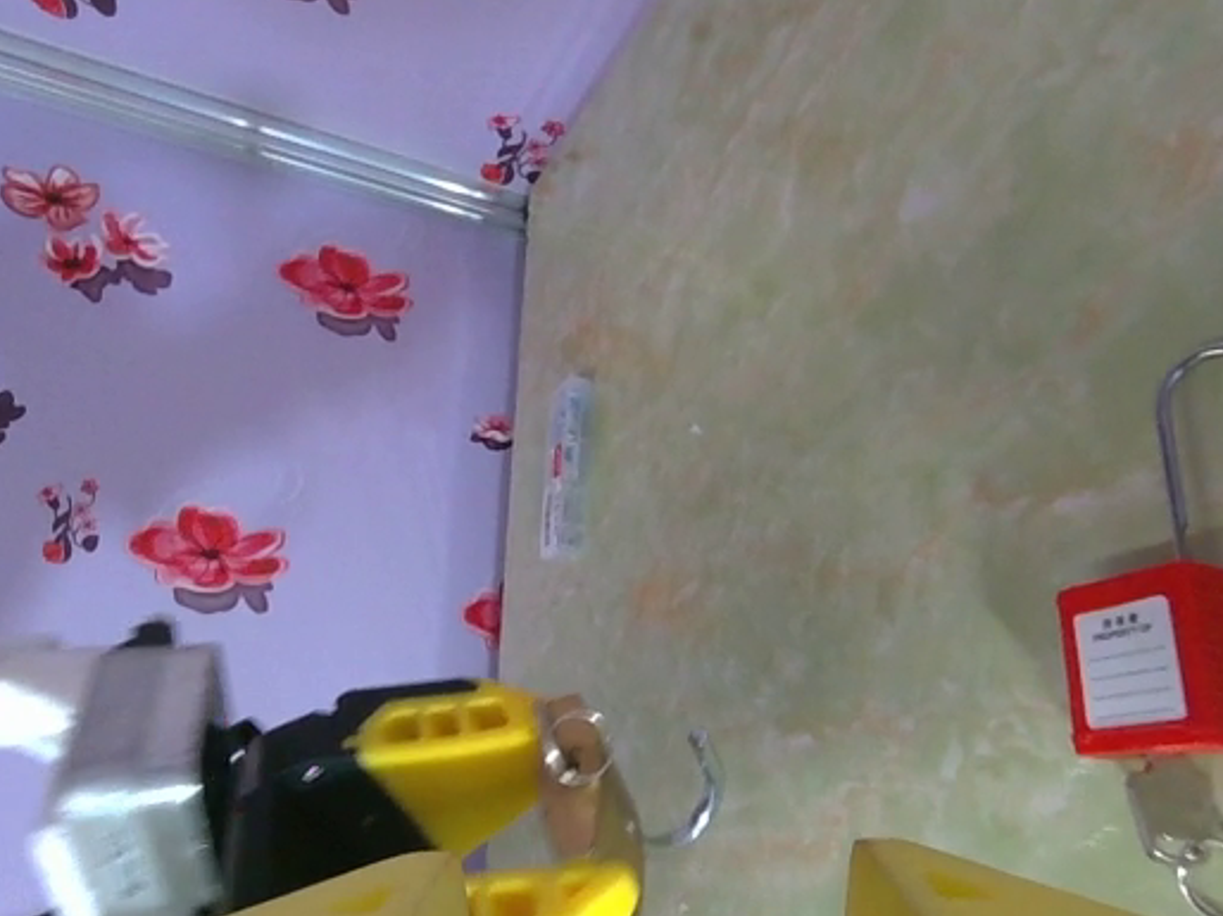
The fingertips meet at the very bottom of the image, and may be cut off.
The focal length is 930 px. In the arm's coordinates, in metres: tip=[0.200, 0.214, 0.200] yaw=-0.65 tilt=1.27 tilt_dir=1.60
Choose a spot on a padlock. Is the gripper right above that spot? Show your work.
Padlock: at (1159, 681)
Going straight down, the gripper lands: right of the picture
Offset right in the picture ≈ -0.055 m
Offset up in the picture ≈ 0.049 m
Picture right, in the arm's axes = (cos(yaw), sin(yaw)) = (cos(-0.65), sin(-0.65)) = (0.796, -0.605)
Picture up, in the arm's axes = (-sin(yaw), cos(yaw)) = (0.605, 0.796)
Move = offset right * picture right + offset up * picture up = -0.055 * (0.796, -0.605) + 0.049 * (0.605, 0.796) = (-0.014, 0.072) m
Target = tip + move = (0.200, 0.214) + (-0.014, 0.072) = (0.186, 0.286) m
Length of the move = sqrt((-0.014)^2 + 0.072^2) = 0.073 m
Lined up (within 0.02 m)? 0.073 >= 0.02, so no
